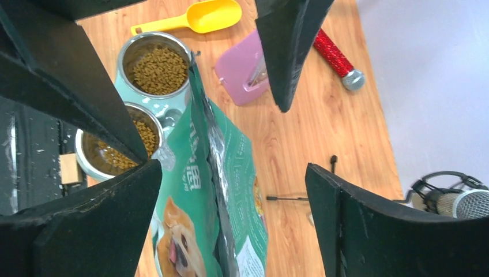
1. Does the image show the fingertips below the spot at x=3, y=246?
no
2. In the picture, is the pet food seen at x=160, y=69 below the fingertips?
no
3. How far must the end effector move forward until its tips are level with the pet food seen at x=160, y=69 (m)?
0.321
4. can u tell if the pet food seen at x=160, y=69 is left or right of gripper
left
